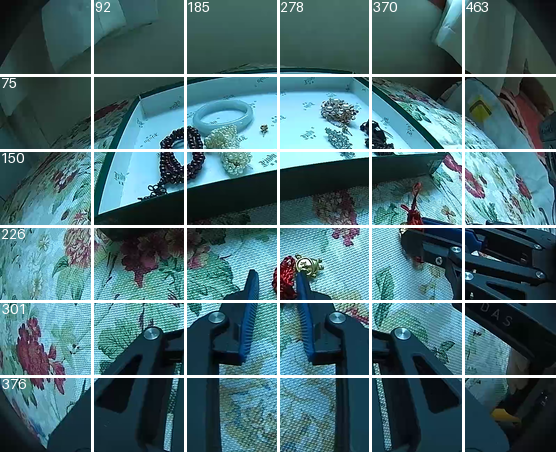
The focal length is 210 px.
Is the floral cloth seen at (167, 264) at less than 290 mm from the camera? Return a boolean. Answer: true
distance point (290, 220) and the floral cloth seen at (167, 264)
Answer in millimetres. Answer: 94 mm
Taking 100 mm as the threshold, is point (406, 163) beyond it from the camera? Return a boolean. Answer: true
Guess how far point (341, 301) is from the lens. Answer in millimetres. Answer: 125 mm
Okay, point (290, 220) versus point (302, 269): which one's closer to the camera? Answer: point (302, 269)
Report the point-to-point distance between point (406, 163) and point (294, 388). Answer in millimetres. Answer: 195 mm
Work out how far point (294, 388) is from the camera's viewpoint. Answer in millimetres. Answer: 96 mm
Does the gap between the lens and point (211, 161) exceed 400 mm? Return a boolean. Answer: false
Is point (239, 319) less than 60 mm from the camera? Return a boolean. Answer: false
